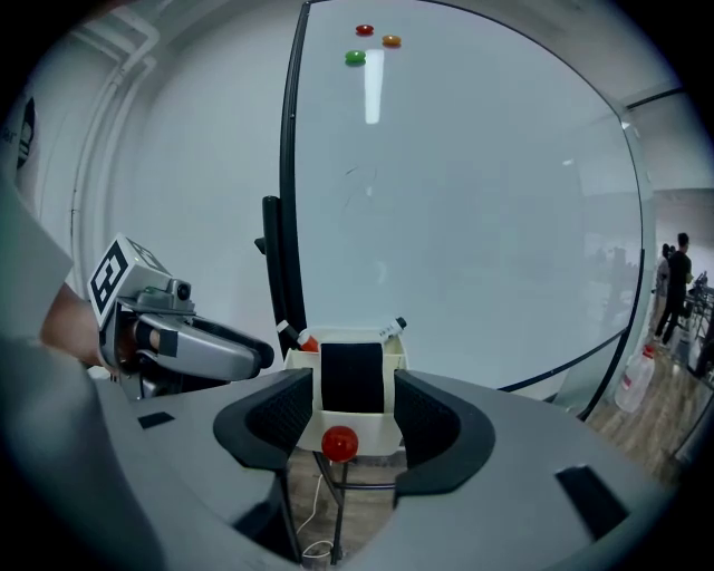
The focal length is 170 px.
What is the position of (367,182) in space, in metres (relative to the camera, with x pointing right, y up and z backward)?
(0.014, 0.117, -0.172)

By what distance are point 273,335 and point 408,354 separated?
0.638ft

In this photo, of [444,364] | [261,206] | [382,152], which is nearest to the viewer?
[382,152]

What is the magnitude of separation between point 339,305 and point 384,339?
0.067m

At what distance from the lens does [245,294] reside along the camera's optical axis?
22.0 cm

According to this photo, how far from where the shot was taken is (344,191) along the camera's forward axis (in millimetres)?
175

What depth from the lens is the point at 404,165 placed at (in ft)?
0.540

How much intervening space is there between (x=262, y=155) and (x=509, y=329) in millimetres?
429

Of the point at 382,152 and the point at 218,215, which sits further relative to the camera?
the point at 218,215

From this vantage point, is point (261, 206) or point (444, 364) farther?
point (444, 364)

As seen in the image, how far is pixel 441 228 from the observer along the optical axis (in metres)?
0.177

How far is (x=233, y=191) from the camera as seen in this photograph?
188 millimetres

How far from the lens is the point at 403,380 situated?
9.0 centimetres

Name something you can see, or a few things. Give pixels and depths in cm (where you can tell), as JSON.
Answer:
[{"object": "whiteboard", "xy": [470, 201], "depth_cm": 16.7}, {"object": "box", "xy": [382, 432], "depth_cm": 11.3}, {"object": "red knob", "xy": [338, 443]}, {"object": "eraser", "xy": [353, 377], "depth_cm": 12.8}]

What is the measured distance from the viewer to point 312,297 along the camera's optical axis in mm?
203

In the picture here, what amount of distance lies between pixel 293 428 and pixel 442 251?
213mm

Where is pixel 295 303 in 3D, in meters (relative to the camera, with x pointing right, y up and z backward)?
(-0.075, -0.022, -0.203)

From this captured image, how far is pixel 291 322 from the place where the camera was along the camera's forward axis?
8.11 inches
